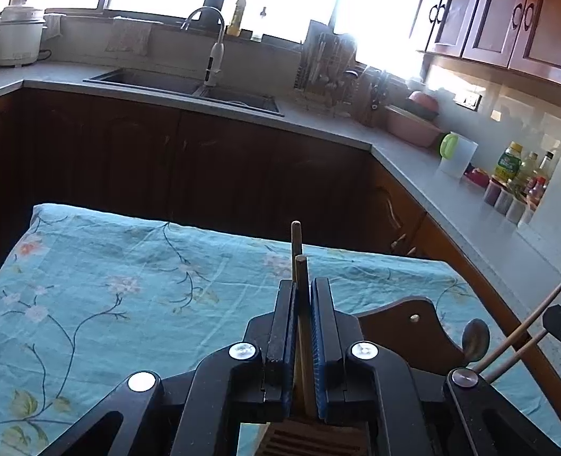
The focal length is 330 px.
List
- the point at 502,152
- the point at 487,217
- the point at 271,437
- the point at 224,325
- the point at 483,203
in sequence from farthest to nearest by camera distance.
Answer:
1. the point at 502,152
2. the point at 483,203
3. the point at 487,217
4. the point at 224,325
5. the point at 271,437

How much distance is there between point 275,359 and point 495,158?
56.82 inches

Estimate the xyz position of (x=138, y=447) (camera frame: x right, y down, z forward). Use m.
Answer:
(-0.030, 0.046, 0.052)

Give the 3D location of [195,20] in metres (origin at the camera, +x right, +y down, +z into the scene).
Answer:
(-0.436, -1.005, 1.340)

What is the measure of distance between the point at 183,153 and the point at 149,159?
13.3 centimetres

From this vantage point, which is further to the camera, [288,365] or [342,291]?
[342,291]

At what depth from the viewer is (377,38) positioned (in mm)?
1605

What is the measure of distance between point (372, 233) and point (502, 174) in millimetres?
588

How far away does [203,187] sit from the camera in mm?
1211

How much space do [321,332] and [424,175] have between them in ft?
3.445

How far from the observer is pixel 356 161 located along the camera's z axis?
1.207 metres

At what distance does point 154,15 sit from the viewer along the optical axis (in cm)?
139.4

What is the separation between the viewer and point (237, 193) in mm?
1239

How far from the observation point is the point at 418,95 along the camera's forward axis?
1458 millimetres

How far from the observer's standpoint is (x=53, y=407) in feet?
0.698

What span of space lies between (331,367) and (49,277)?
0.399m

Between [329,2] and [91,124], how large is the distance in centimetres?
137.3

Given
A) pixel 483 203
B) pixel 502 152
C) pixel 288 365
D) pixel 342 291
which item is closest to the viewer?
pixel 288 365

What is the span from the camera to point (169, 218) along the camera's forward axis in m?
1.265

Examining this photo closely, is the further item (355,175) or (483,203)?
(355,175)

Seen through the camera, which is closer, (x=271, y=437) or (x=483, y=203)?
(x=271, y=437)

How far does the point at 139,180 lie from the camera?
45.77 inches

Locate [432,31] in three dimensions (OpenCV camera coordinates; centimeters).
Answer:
(71.4, -92.6, 122.8)
